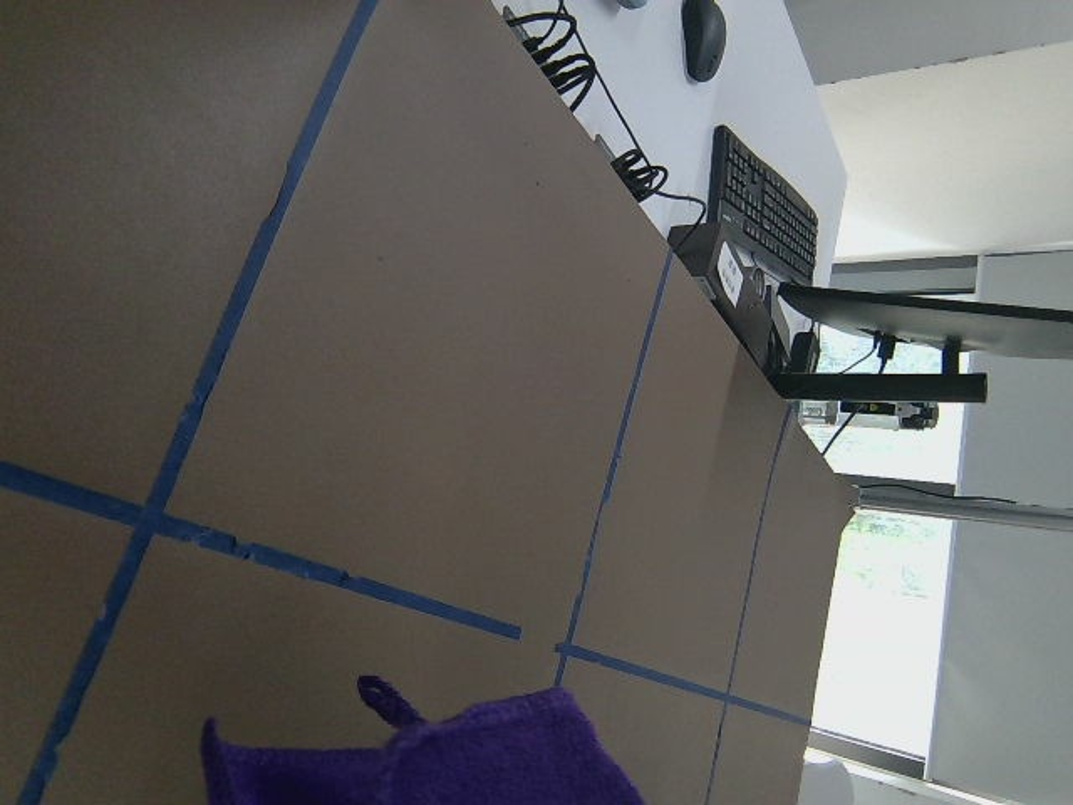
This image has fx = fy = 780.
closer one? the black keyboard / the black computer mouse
The black computer mouse
